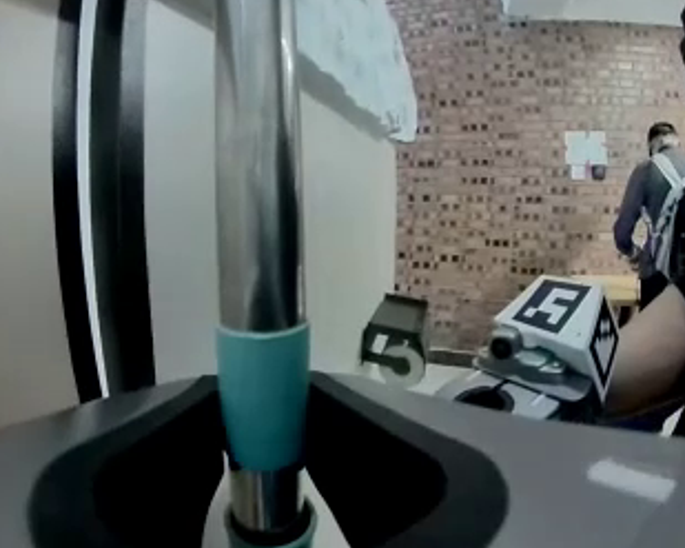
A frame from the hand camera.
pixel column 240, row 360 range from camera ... 8.9 centimeters.
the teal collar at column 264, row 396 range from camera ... 9.1 centimeters.
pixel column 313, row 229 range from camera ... 37.4 centimeters.
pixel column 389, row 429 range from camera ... 7.6 centimeters.
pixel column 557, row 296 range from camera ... 27.2 centimeters.
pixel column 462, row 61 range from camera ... 199.0 centimeters.
